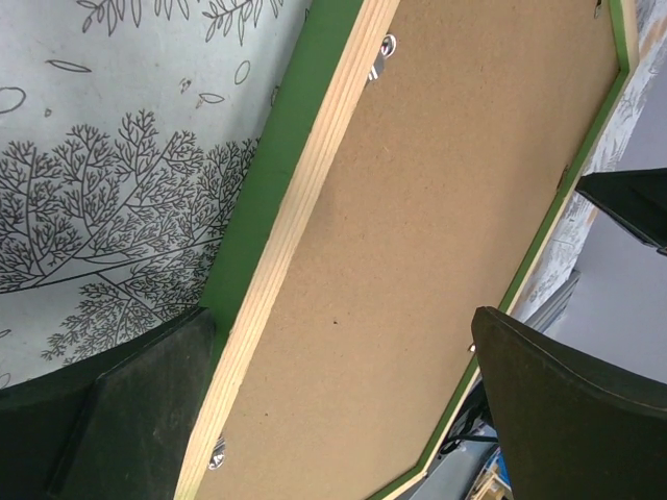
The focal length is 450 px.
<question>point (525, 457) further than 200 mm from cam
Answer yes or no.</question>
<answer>no</answer>
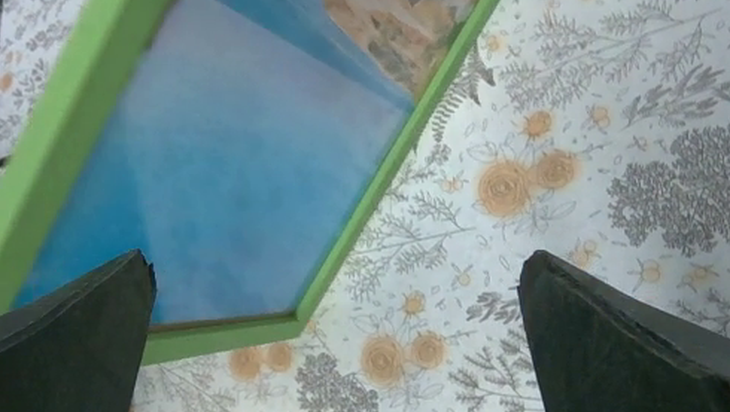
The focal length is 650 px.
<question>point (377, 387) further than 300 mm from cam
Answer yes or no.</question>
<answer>yes</answer>
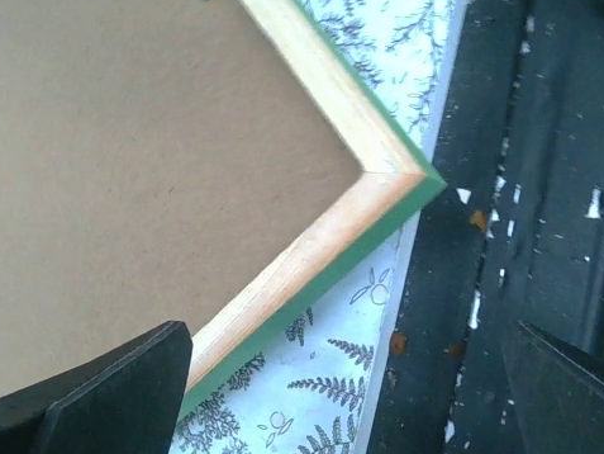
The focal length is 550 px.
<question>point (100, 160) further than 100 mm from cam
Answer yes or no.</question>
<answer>yes</answer>
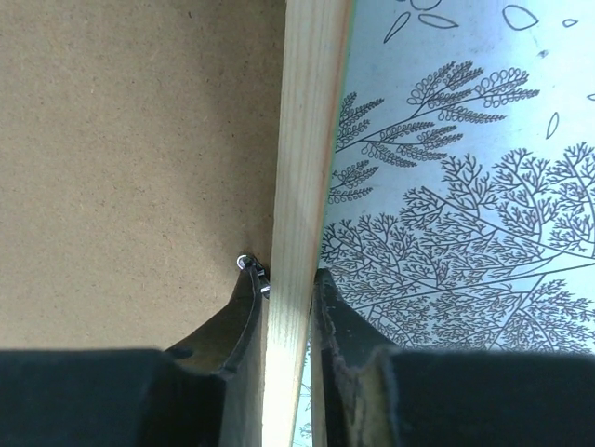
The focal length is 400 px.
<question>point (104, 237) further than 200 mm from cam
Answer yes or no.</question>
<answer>no</answer>
